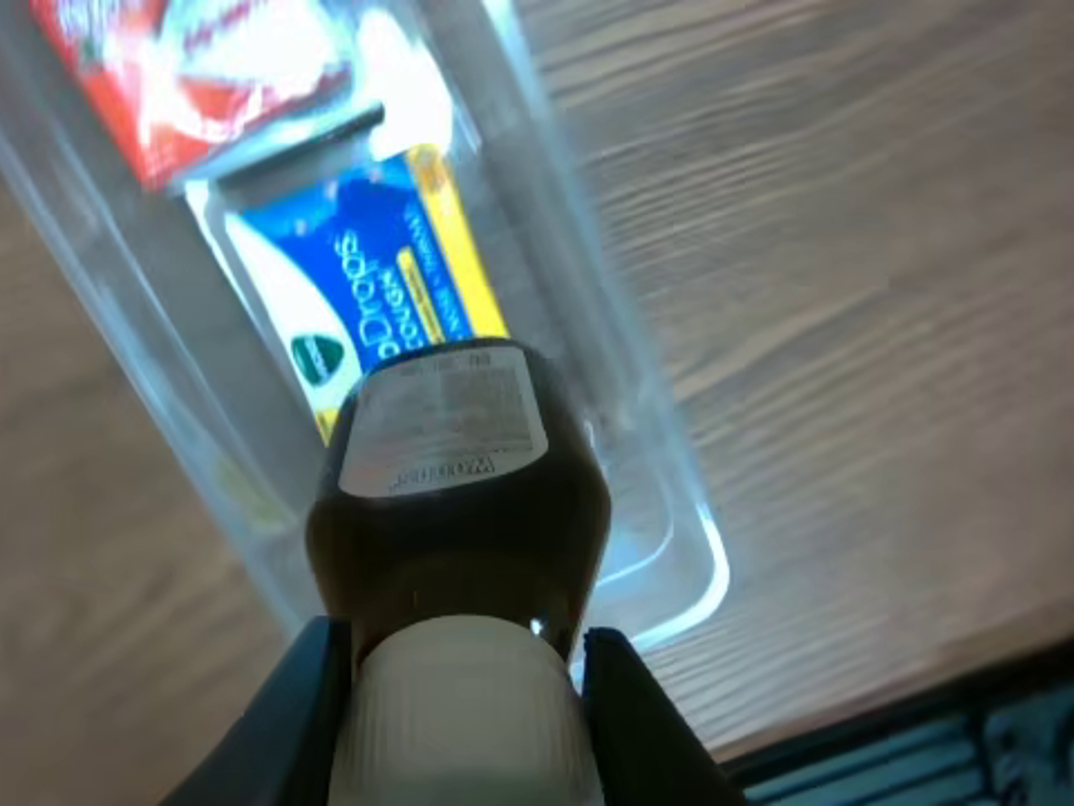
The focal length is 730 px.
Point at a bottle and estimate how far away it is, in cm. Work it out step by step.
Position in the image: (455, 536)
Edge pixels: (314, 570), (596, 570)
Size in pixels = 596 - 314 = 282 px
True size: about 4.4 cm
Depth = focal length * true size / size in pixels = 730 * 4.4 / 282 = 11.4 cm
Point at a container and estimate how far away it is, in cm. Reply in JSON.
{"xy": [142, 249], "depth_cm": 28.4}
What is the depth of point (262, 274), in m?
0.254
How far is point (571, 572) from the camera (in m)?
0.107
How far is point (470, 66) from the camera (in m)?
0.271
